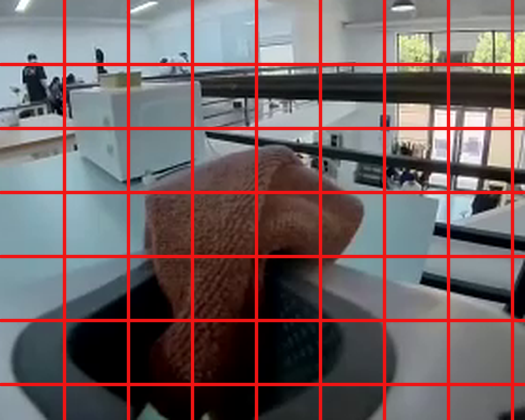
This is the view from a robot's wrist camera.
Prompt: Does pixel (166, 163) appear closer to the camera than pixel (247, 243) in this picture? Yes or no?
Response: No.

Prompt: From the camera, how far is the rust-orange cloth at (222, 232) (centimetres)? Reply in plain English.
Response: From where the picture was taken, the rust-orange cloth at (222, 232) is about 8.7 centimeters away.

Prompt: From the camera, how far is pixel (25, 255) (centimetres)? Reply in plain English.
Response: The z-distance from the camera to pixel (25, 255) is 44.0 centimeters.

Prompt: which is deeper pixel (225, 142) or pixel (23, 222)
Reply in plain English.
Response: Of the two, pixel (225, 142) and pixel (23, 222), the farther is pixel (225, 142).

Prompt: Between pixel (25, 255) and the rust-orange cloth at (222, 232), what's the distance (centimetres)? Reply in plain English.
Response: The actual distance between pixel (25, 255) and the rust-orange cloth at (222, 232) is close to 55.5 centimeters.

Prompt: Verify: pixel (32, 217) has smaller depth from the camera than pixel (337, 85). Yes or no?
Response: Yes.

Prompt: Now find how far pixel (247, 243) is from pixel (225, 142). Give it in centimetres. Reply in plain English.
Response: The straight-line distance between pixel (225, 142) and pixel (247, 243) is 105.6 centimeters.

